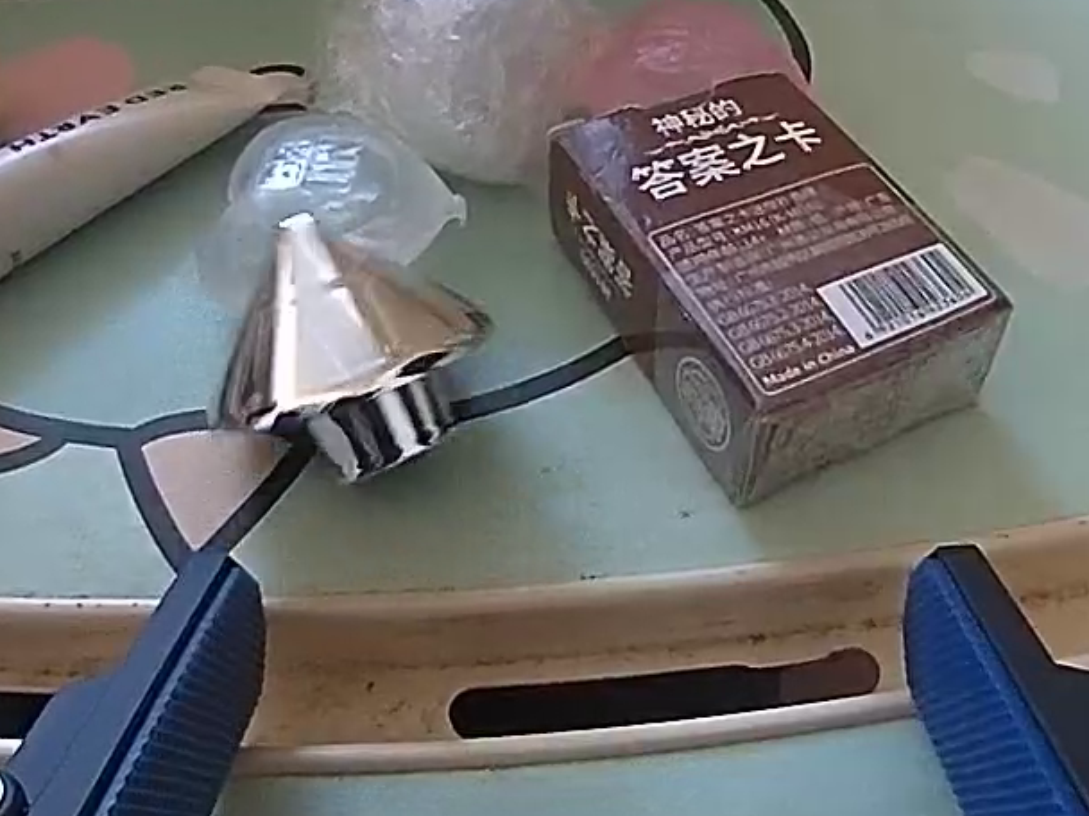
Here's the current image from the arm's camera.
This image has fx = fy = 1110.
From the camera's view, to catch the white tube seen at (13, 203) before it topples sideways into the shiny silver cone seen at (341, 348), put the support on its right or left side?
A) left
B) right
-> B) right
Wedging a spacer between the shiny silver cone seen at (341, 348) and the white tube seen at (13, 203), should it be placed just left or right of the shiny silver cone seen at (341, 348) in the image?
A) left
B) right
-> A) left
